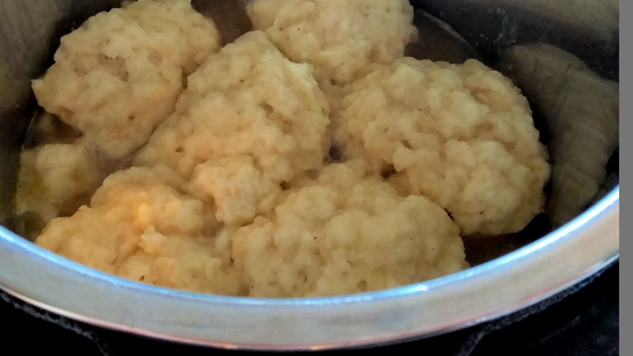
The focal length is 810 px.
- How much distance separates the camera from the cooked dumpling cluster?
- 27.9 cm
- Please tell me the depth of the lumpy dumpling dough at (345, 239) as seen from the camera.
- 25.5 cm
